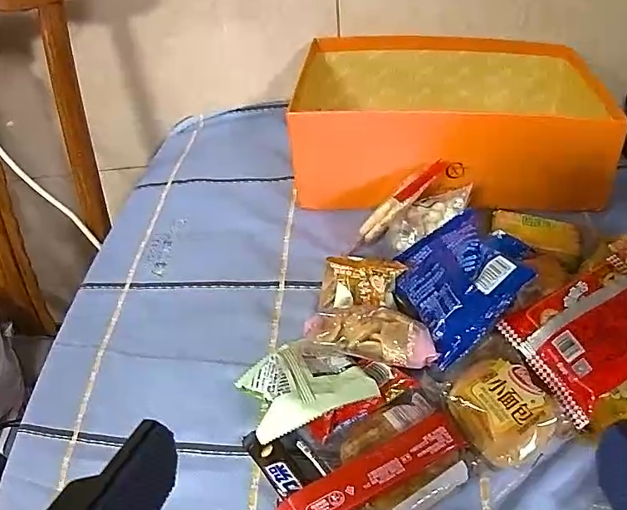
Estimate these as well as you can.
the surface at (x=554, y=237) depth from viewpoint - 431 mm.
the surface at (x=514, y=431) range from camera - 271 mm.
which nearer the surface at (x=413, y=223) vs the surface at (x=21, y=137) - The surface at (x=413, y=223).
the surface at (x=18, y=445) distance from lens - 349 mm.
